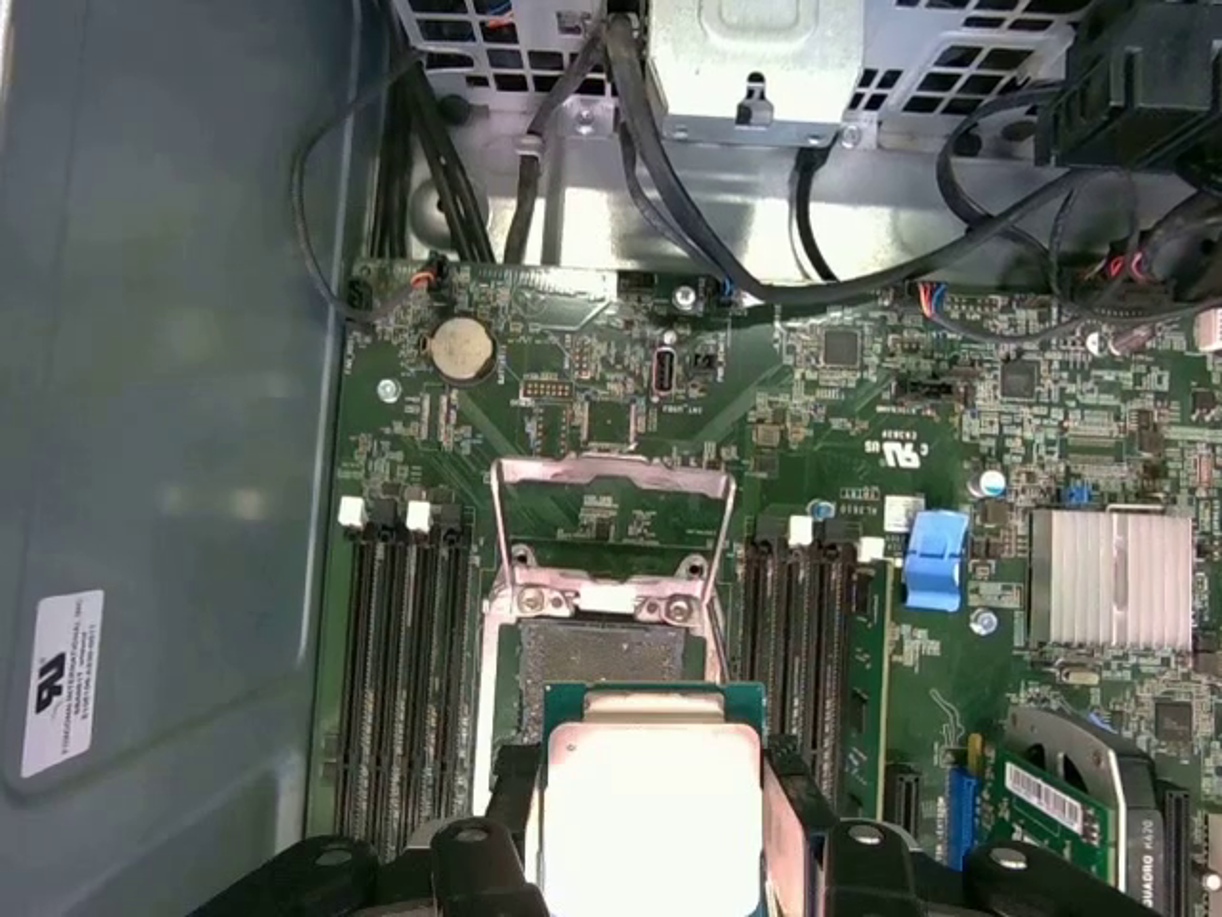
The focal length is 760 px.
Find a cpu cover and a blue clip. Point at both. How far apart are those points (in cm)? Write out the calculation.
Cpu cover: pixel (611, 514), depth ≈ 24.3 cm
Blue clip: pixel (932, 560), depth ≈ 23.7 cm
Gap across the image ≈ 10.2 cm
Depth gap = 24.3 − 23.7 = 0.6 cm
Total distance = √(gap across the image² + depth gap²) = √(10.2² + 0.6²) = 10.2 cm
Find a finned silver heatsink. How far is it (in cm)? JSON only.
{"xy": [1112, 574], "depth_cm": 23.3}
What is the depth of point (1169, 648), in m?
0.230
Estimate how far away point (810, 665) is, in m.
0.235
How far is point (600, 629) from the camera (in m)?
0.237
